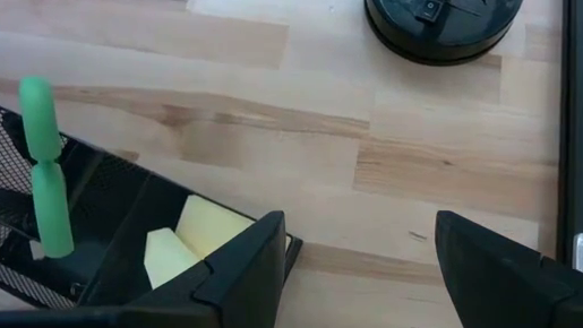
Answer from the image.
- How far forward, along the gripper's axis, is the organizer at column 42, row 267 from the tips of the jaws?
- 5.1 in
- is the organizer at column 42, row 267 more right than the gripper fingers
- No
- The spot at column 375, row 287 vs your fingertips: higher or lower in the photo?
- Lower
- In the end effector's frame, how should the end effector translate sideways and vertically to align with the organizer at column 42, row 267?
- Left 8.9 in, then down 4.4 in
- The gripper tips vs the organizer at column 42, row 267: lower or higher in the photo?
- Higher
